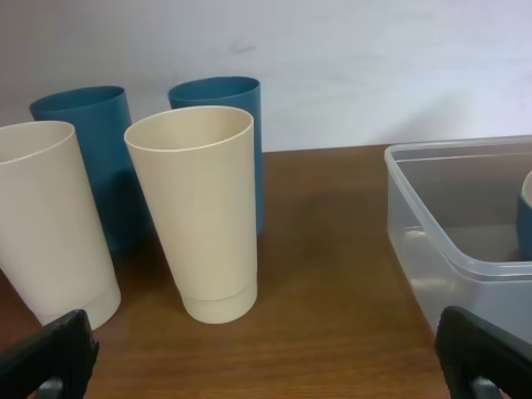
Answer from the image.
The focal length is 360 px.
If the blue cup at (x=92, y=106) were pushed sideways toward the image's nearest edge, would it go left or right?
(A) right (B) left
(B)
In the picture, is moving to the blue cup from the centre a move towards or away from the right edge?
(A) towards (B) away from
(B)
